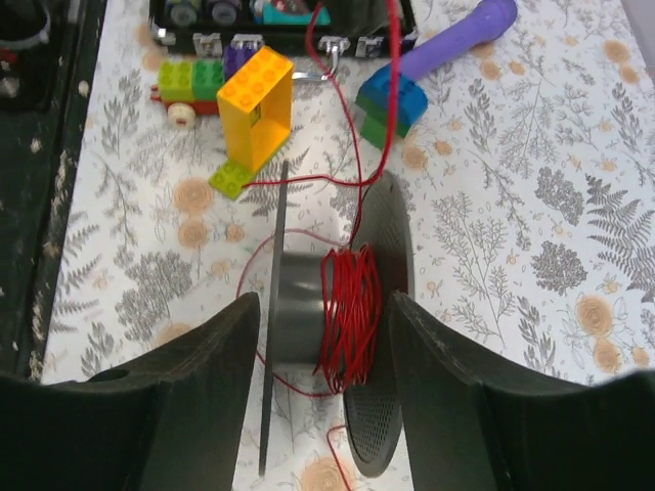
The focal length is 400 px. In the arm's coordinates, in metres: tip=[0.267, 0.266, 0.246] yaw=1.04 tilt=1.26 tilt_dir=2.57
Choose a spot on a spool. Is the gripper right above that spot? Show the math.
Spool: at (297, 321)
Spot straight below the gripper: (305, 343)
Gap right in the image ≈ -0.006 m
Gap up in the image ≈ 0.012 m
Image right, in the arm's axes = (cos(yaw), sin(yaw)) = (cos(1.04), sin(1.04)) = (0.506, 0.862)
Image up, in the arm's axes = (-sin(yaw), cos(yaw)) = (-0.862, 0.506)
Move = gap right · image right + gap up · image up = -0.006 · (0.506, 0.862) + 0.012 · (-0.862, 0.506) = (-0.013, 0.001) m
Goal = tip + move = (0.267, 0.266) + (-0.013, 0.001) = (0.254, 0.267) m
Distance to move = √((-0.013)² + 0.001²) = 0.013 m
Lined up (within 0.02 m)? 0.013 < 0.02, so yes
